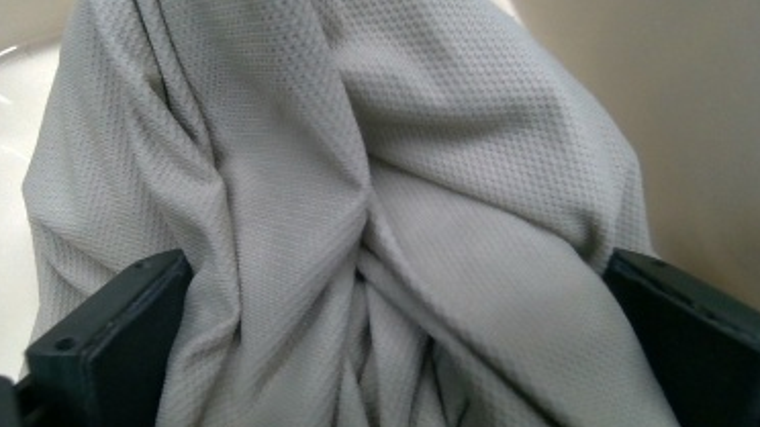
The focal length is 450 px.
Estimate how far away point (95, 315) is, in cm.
6.4
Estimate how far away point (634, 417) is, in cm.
6.3
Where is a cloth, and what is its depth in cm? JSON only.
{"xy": [319, 152], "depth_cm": 7.1}
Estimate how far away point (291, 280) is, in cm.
7.2
